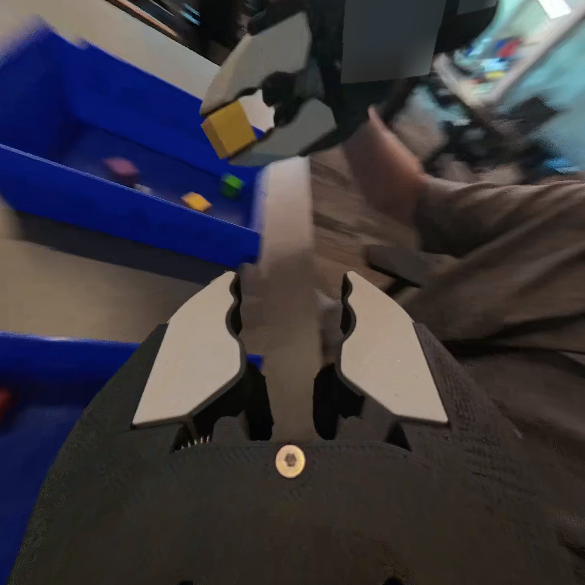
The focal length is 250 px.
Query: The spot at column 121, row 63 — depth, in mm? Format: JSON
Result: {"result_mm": 315}
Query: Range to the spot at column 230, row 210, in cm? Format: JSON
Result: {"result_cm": 41.9}
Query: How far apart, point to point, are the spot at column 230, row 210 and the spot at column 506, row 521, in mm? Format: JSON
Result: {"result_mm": 441}
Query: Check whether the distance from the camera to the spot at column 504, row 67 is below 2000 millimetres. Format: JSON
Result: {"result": false}
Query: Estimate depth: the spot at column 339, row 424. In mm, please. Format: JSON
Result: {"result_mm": 303}
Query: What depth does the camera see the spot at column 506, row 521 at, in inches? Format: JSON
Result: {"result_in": 1.8}
